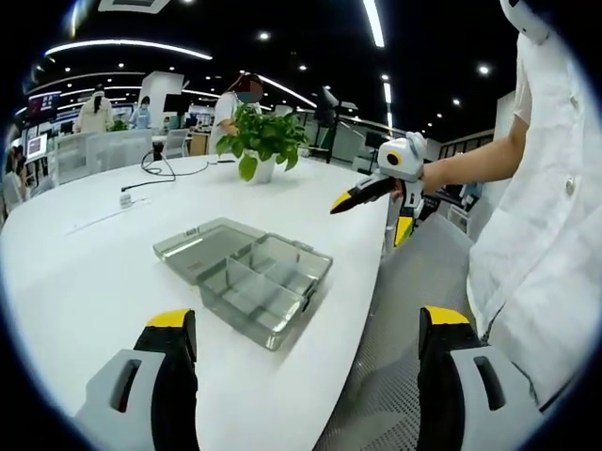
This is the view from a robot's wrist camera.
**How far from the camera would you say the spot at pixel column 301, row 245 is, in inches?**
12.6 in.

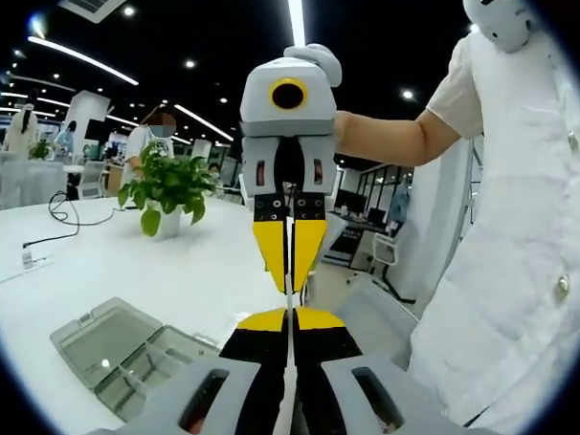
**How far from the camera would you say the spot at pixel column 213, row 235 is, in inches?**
31.3 in.

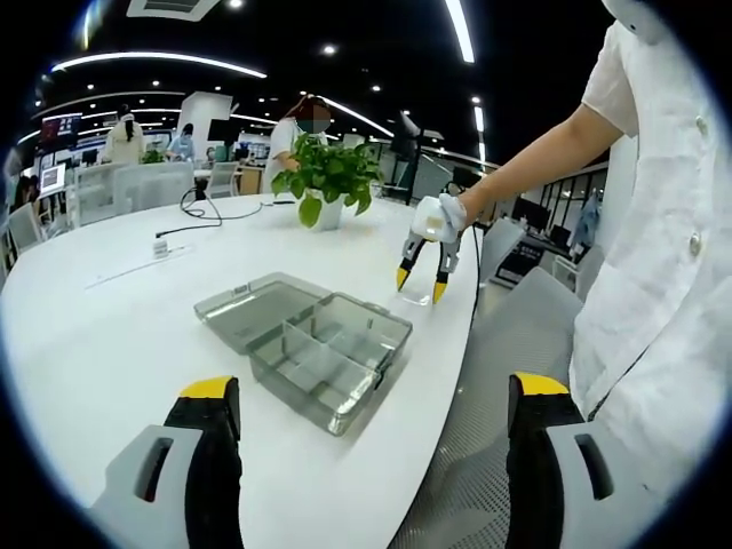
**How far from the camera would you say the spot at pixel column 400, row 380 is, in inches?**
10.4 in.

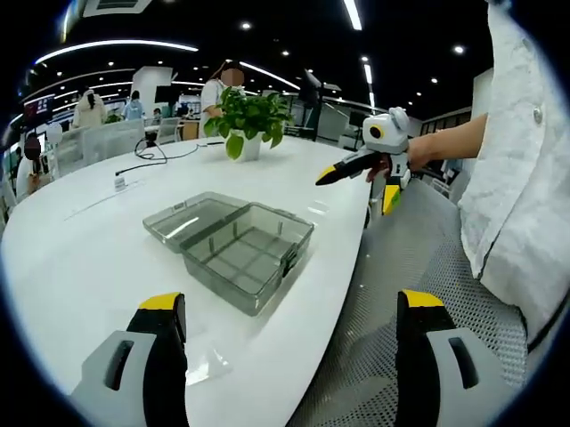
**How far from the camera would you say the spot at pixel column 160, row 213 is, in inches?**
10.6 in.

